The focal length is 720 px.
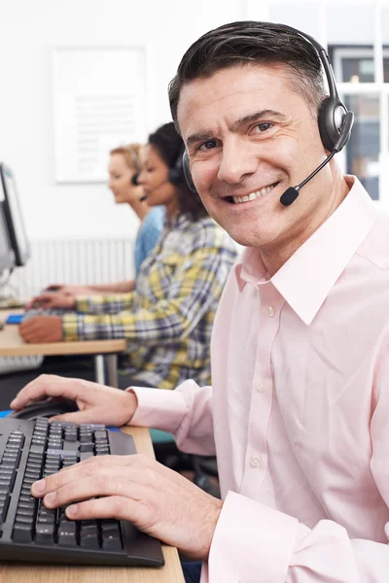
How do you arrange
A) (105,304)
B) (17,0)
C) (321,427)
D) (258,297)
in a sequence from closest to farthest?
(321,427) → (258,297) → (105,304) → (17,0)

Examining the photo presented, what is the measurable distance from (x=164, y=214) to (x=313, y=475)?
196 centimetres

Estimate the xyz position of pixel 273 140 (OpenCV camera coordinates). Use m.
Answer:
(0.10, -0.20, 0.93)

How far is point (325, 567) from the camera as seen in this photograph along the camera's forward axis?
694 mm

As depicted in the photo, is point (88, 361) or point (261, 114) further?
point (88, 361)

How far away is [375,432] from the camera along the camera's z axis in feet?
2.60

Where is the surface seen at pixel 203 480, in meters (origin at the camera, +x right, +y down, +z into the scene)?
(0.03, 0.65, 2.47)

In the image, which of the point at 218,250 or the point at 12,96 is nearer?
the point at 218,250

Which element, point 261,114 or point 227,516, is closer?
point 227,516

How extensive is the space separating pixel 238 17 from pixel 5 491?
5.54 meters

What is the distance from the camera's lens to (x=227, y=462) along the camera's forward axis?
1095 millimetres

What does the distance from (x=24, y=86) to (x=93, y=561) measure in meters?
5.32

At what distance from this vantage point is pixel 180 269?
87.2 inches

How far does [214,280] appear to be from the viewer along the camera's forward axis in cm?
213

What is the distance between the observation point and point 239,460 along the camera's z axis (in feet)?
3.38

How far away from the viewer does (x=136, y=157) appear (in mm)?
3408

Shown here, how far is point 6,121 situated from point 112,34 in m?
1.06

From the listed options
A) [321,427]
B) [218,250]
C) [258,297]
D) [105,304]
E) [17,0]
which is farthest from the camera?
[17,0]

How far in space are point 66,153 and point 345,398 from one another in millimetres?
5004

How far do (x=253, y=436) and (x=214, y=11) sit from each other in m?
5.25

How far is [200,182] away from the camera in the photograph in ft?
3.30

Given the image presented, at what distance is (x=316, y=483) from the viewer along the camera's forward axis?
0.88 meters

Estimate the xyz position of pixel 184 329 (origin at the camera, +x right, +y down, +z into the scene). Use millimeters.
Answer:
(-30, 114, 2141)
